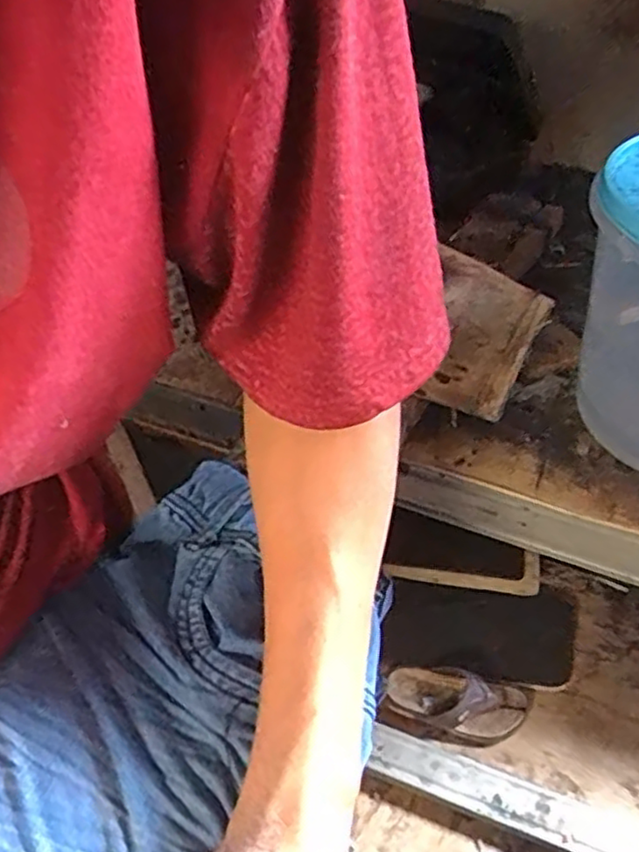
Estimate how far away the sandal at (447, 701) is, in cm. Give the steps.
Endpoints: (383, 680), (521, 724)
Physical size ≈ 24.7 cm
Size in pixels = √((521 − 383)² + (724 − 680)²) = 145 px
Focal length ≈ 690 px
Depth = focal length × physical size / size in pixels = 690 × 24.7 / 145 = 117.5 cm
